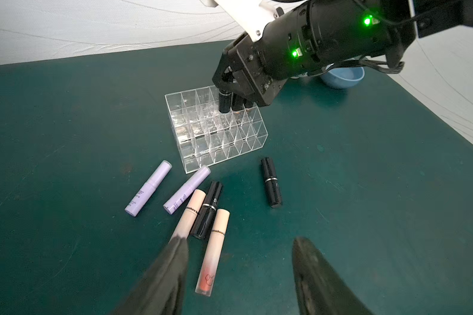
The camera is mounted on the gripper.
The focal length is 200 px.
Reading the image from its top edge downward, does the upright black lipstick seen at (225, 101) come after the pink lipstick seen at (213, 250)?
no
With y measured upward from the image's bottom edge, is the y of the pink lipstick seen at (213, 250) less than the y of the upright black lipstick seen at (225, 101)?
yes
